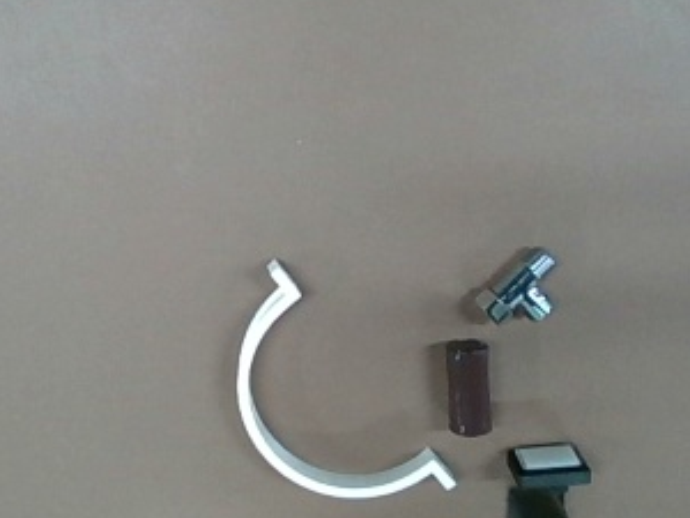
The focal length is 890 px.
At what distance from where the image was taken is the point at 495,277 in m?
0.631

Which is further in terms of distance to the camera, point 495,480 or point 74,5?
point 495,480

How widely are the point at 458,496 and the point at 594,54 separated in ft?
1.069

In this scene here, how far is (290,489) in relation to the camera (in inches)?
25.49

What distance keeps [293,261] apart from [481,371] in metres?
0.149

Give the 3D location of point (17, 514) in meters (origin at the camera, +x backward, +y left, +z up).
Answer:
(-0.636, 0.235, -0.182)

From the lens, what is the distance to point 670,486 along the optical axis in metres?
0.670

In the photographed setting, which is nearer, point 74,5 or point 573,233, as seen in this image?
point 74,5

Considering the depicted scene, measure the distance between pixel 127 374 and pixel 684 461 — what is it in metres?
0.405

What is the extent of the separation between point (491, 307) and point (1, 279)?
33.6 cm

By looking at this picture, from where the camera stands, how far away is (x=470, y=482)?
2.156ft

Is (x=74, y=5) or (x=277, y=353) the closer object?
(x=74, y=5)

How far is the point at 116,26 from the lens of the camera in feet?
1.899

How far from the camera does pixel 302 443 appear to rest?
64.2cm

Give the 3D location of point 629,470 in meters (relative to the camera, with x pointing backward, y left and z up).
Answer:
(-0.665, -0.204, -0.152)

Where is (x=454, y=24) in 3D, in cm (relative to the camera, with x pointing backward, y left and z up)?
(-59.7, -7.3, 15.9)

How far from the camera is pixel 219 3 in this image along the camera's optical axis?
0.582 meters

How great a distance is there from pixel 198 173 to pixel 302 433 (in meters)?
0.198

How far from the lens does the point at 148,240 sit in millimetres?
607

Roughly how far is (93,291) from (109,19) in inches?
7.29

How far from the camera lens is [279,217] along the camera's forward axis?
2.006ft
